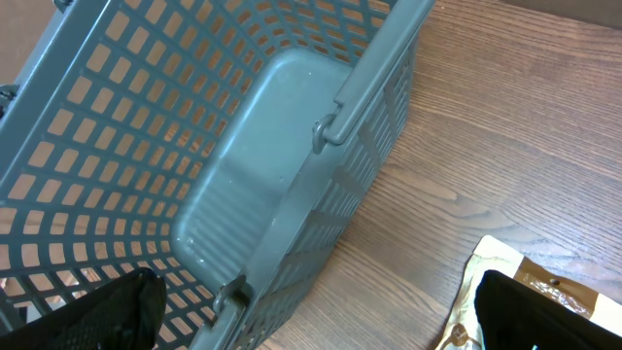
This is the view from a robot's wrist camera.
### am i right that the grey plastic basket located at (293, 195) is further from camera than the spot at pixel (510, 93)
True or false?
false

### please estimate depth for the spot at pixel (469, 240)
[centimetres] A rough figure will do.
37 centimetres

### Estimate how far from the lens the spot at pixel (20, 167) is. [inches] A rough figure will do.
11 inches

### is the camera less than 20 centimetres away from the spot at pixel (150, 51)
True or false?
false

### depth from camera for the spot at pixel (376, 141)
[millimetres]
273 millimetres

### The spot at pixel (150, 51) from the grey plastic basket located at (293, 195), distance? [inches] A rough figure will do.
11 inches

